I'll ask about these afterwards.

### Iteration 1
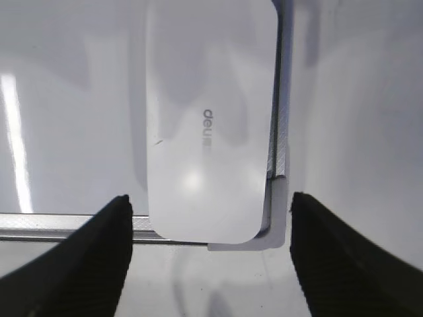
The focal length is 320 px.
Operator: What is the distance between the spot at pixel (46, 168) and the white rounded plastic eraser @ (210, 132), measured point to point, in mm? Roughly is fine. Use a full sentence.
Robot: The distance separating the spot at pixel (46, 168) and the white rounded plastic eraser @ (210, 132) is roughly 117 millimeters.
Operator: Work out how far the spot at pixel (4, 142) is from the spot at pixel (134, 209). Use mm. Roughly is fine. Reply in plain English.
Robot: Straight-line distance, the spot at pixel (4, 142) to the spot at pixel (134, 209): 93 millimeters.
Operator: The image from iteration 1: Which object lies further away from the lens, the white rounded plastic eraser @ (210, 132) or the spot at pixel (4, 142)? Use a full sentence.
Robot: Of the white rounded plastic eraser @ (210, 132) and the spot at pixel (4, 142), the more remote from the camera is the spot at pixel (4, 142).
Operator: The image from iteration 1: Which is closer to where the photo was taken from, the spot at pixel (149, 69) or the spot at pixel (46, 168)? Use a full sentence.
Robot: Of the two, the spot at pixel (149, 69) and the spot at pixel (46, 168), the one nearest the camera is the spot at pixel (149, 69).

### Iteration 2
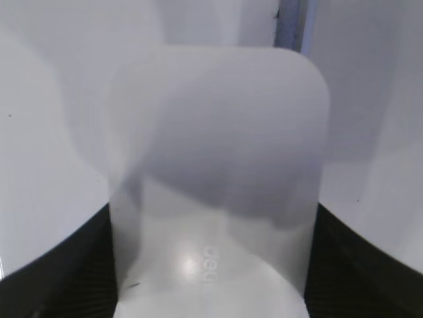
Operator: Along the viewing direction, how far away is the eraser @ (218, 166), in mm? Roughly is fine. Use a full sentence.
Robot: From the lens, the eraser @ (218, 166) is about 91 millimeters away.
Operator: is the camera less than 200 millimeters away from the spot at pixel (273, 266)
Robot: Yes.
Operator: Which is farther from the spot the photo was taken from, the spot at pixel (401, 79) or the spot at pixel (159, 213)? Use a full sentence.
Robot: Of the spot at pixel (401, 79) and the spot at pixel (159, 213), the camera is farther from the spot at pixel (401, 79).
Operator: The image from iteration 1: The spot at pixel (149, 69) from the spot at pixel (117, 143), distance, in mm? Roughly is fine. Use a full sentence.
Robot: The actual distance between the spot at pixel (149, 69) and the spot at pixel (117, 143) is close to 65 millimeters.
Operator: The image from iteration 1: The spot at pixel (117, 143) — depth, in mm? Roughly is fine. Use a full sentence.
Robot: From the look of it, the spot at pixel (117, 143) is 208 millimeters from the camera.
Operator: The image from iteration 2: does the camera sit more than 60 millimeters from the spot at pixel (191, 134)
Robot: Yes.
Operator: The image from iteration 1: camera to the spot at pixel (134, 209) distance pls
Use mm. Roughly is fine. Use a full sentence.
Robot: The camera sees the spot at pixel (134, 209) at a depth of 218 millimeters.
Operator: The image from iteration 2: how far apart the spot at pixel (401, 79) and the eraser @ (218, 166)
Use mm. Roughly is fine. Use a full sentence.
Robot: The direct distance between the spot at pixel (401, 79) and the eraser @ (218, 166) works out to 153 millimeters.
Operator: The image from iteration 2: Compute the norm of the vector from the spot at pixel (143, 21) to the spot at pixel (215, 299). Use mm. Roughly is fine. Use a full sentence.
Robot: The real-world distance between the spot at pixel (143, 21) and the spot at pixel (215, 299) is approximately 136 millimeters.
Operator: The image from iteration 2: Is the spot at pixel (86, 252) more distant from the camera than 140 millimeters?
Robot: No.
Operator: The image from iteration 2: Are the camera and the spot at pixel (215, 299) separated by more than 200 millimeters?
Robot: No.
